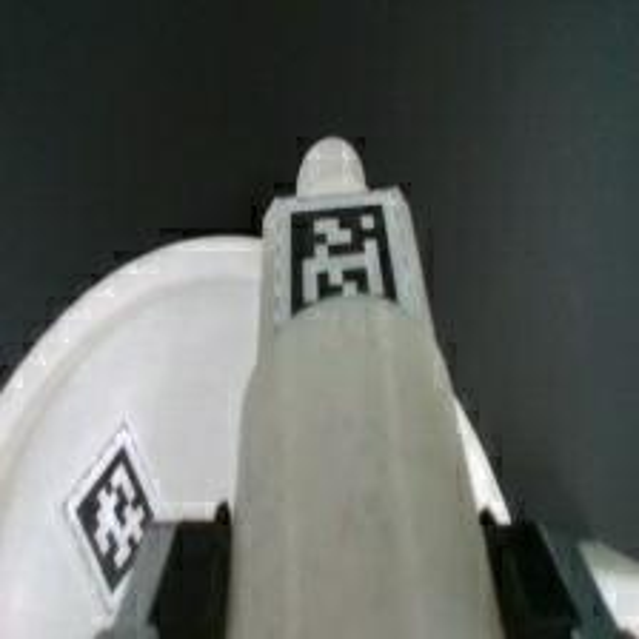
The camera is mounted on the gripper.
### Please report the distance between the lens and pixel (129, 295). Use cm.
~15.2 centimeters

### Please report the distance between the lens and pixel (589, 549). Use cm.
~15.7 centimeters

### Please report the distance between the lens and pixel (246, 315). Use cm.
~15.5 centimeters

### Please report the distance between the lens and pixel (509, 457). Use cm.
~16.1 centimeters

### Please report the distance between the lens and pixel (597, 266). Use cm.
~16.6 centimeters

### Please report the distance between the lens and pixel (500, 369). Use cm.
~16.2 centimeters

